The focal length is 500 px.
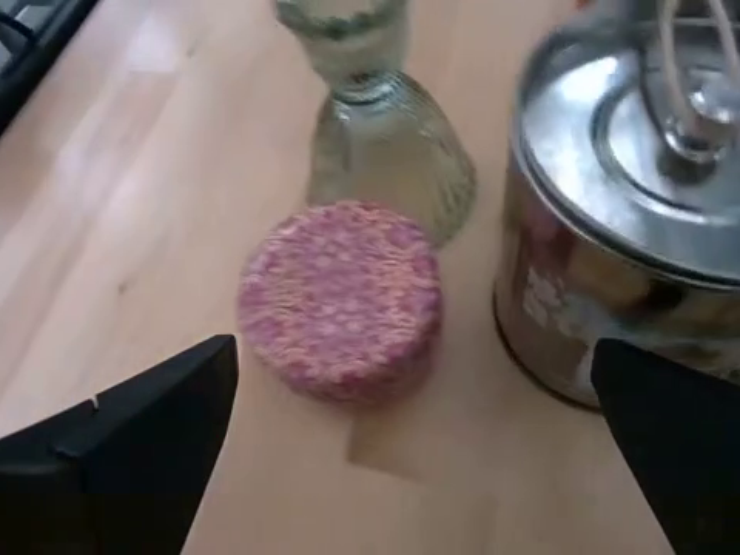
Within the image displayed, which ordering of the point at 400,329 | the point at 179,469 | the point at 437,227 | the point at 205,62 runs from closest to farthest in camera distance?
1. the point at 179,469
2. the point at 400,329
3. the point at 437,227
4. the point at 205,62

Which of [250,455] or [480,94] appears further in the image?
[480,94]

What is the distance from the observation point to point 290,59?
10.21 inches

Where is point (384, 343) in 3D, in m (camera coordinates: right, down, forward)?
(0.004, 0.018, 0.137)

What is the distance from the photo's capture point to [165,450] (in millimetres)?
77

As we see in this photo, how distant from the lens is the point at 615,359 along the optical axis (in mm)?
99

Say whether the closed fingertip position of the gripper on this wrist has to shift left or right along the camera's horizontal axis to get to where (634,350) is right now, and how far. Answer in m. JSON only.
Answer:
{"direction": "right", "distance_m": 0.040}

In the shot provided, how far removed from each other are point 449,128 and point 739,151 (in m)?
0.10

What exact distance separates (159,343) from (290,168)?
0.301 ft

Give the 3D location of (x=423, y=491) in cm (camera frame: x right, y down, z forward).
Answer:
(1.6, 6.5, 15.2)

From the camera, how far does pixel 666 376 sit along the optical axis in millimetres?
84

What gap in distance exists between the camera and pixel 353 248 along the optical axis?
0.500 feet

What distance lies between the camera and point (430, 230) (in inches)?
7.30

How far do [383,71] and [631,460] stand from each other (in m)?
0.11

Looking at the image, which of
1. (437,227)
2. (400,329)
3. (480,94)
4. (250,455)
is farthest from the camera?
(480,94)

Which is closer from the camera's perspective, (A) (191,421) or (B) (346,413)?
(A) (191,421)

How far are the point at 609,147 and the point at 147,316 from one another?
0.17 meters

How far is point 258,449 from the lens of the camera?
0.547 ft

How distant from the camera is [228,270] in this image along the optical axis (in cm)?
20.3

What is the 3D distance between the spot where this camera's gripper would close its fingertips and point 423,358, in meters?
0.04

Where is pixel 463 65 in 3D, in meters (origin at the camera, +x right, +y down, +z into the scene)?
(0.044, -0.100, 0.236)

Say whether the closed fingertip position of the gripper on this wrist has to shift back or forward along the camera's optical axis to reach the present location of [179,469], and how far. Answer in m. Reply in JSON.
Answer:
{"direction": "back", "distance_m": 0.027}

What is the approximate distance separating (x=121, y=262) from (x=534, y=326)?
0.17m

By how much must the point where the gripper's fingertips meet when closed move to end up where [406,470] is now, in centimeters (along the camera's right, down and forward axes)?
(0.0, 4.2, 4.7)

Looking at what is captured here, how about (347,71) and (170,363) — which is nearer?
(170,363)

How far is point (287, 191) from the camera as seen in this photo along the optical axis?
0.713 ft

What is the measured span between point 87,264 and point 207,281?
60mm
